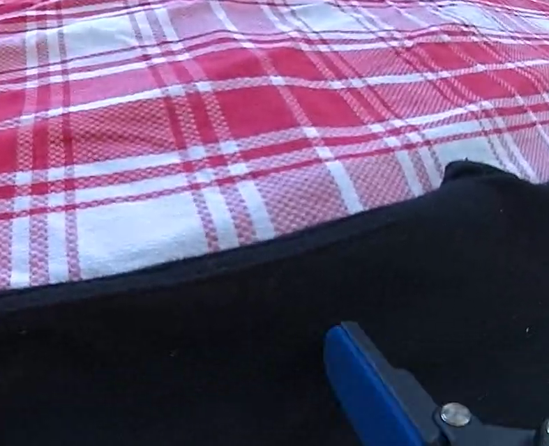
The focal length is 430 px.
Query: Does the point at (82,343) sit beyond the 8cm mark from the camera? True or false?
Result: True
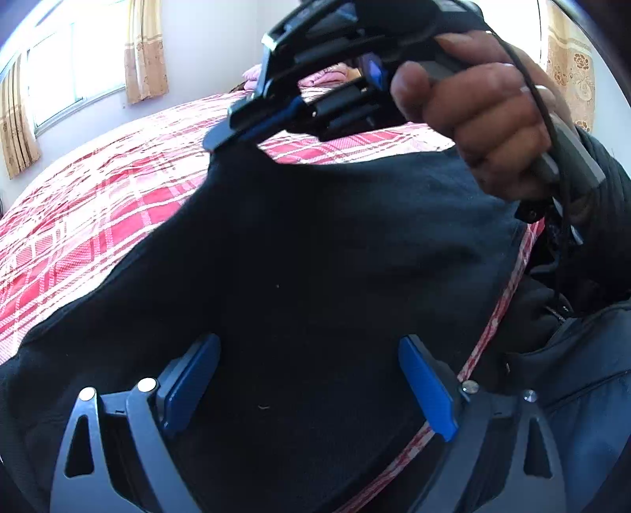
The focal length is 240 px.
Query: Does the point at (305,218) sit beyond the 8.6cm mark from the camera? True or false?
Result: True
